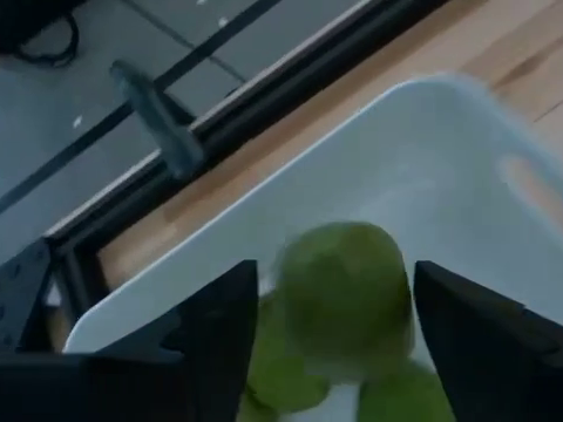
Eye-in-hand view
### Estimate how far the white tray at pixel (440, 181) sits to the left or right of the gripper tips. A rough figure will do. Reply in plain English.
The lateral move that lines the hand up with the white tray at pixel (440, 181) is 6 centimetres to the right.

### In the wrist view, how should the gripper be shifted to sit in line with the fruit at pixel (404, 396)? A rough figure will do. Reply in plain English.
The lateral and vertical move bringing the gripper in line with the fruit at pixel (404, 396) is 3 centimetres to the right and 7 centimetres down.

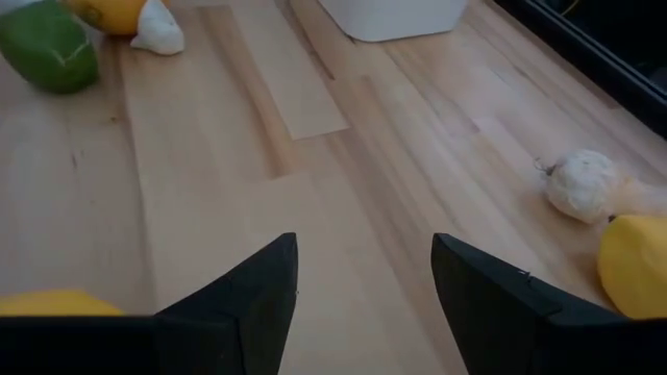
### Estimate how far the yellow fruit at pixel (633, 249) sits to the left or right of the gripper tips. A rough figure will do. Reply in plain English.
The lateral move that lines the hand up with the yellow fruit at pixel (633, 249) is 14 centimetres to the right.

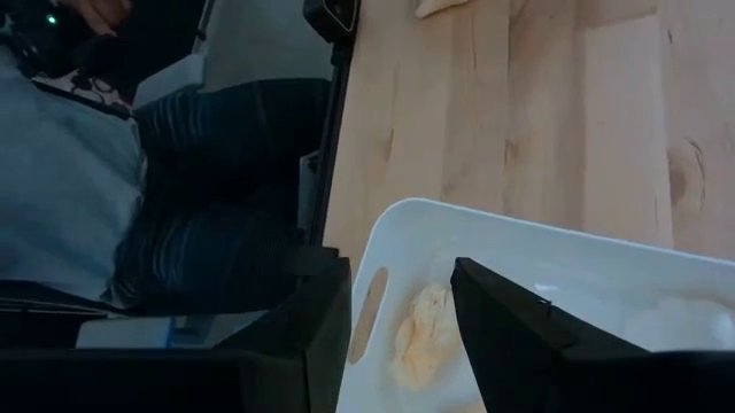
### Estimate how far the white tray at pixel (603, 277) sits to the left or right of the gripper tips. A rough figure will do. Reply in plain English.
The lateral move that lines the hand up with the white tray at pixel (603, 277) is 12 centimetres to the right.

